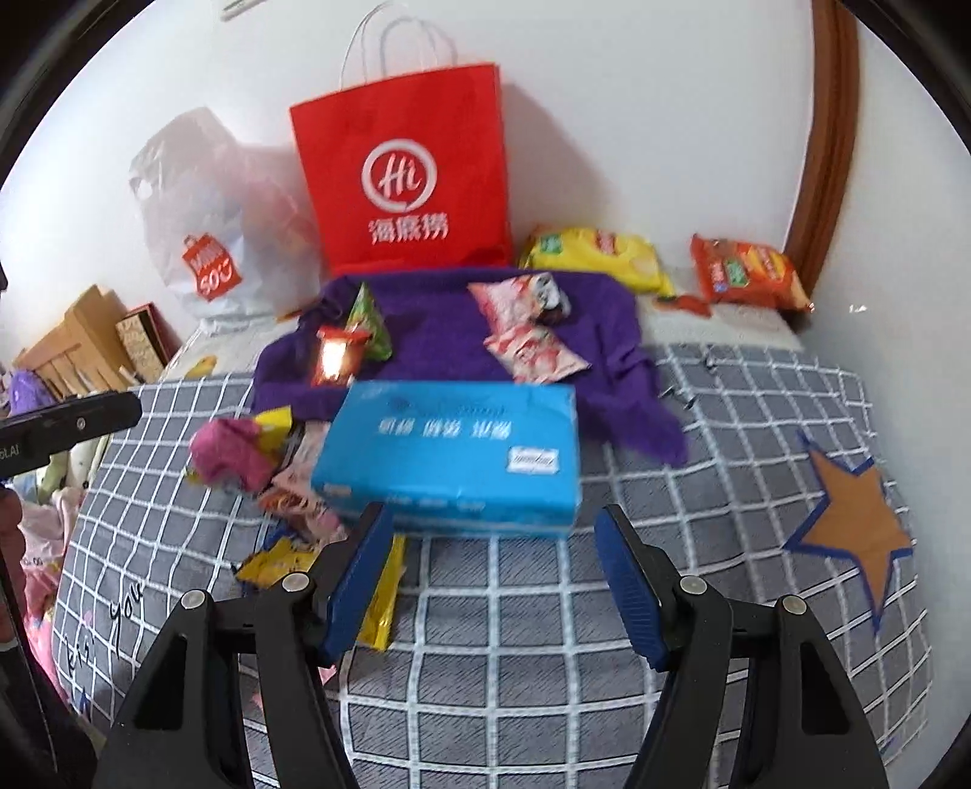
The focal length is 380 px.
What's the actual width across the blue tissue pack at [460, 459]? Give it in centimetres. About 10 centimetres.
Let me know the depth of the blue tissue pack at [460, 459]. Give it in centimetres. Estimated at 20 centimetres.
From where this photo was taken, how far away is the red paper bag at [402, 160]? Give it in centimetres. Somewhere near 32 centimetres.
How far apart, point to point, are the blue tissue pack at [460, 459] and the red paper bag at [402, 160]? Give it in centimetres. Roughly 32 centimetres in a straight line.
